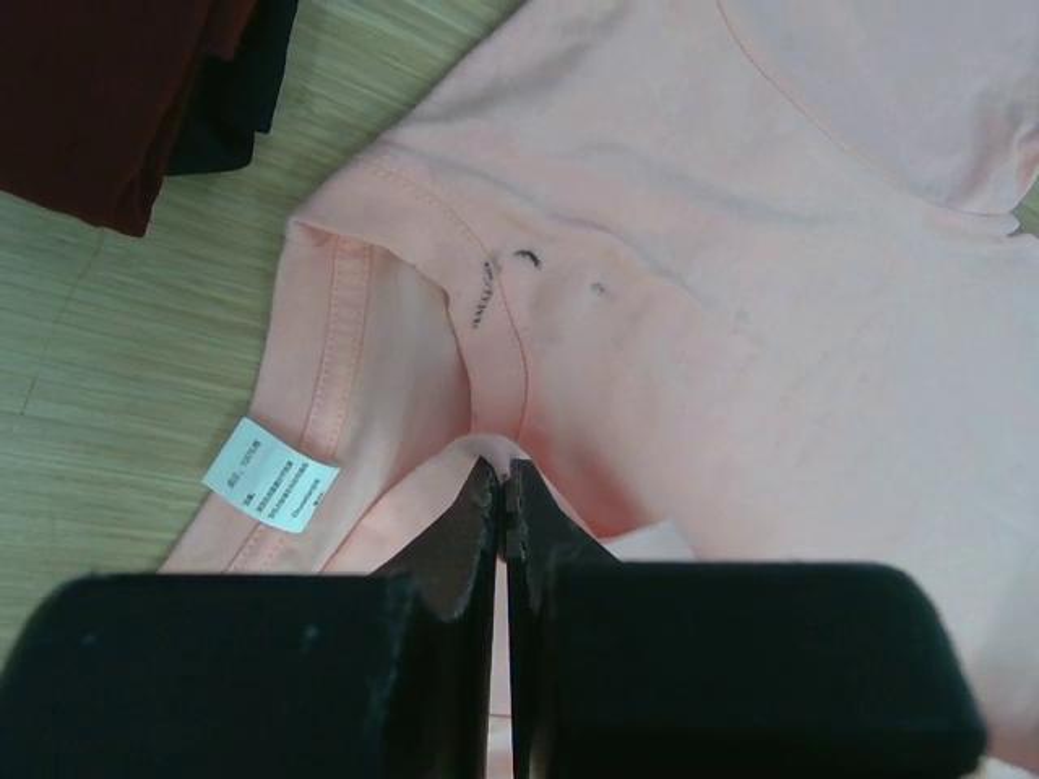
<question>For a 0.066 meters opening, is the small white tag near (271, 482) narrow enough? Yes or no?</question>
<answer>Yes</answer>
<question>Checking: how far is the small white tag near (271, 482) from the cloth near (690, 252)?</question>
<answer>0.168 meters</answer>
